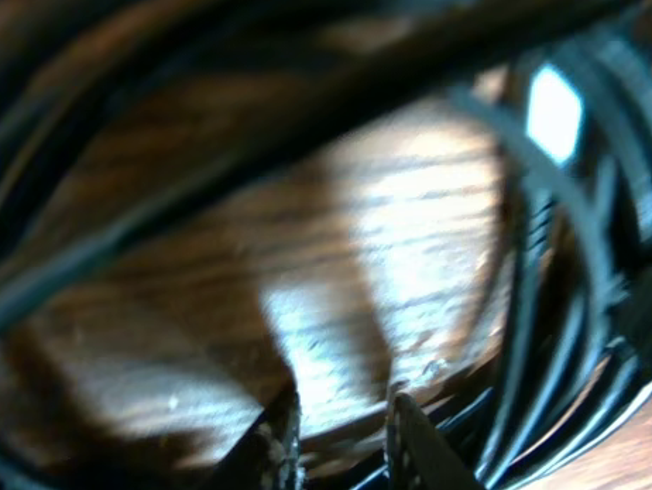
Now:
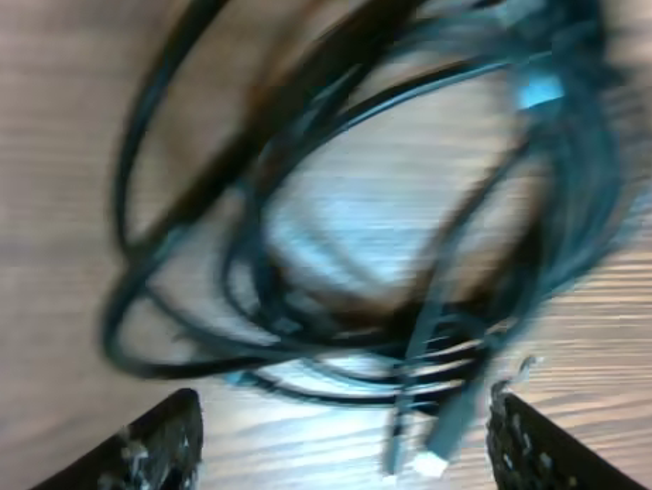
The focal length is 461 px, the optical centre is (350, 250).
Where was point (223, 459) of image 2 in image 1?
out of view
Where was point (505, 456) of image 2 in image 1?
on the gripper
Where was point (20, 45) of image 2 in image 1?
out of view
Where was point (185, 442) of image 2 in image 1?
on the gripper
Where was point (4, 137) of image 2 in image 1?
out of view
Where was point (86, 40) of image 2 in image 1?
out of view
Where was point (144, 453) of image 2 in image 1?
on the gripper
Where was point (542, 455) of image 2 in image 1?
on the gripper
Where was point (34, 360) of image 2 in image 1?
out of view
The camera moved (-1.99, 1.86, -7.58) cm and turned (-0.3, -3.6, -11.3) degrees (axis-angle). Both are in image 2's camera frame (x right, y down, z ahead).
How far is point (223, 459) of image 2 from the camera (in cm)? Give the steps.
Same point in image 1: out of view, so can't triangulate
Depth ≈ 22.6 cm
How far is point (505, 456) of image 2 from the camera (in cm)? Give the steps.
Same point in image 1: it moves with the camera, so can't triangulate
Depth ≈ 8.5 cm
